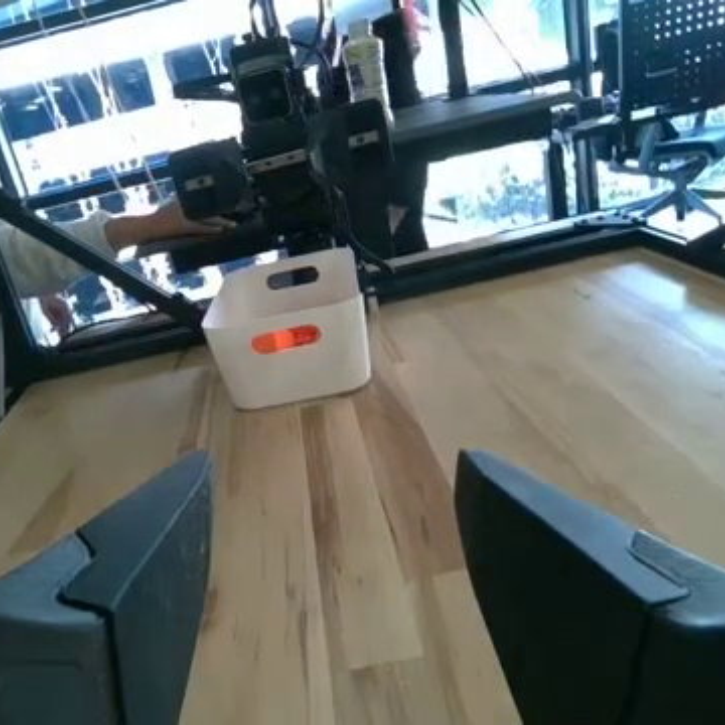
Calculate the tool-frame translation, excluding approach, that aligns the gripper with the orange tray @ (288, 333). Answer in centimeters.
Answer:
left by 0.4, down by 11.0
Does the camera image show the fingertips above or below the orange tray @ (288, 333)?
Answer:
below
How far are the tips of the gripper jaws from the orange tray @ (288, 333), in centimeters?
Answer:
43.6
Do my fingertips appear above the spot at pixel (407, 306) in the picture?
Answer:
no
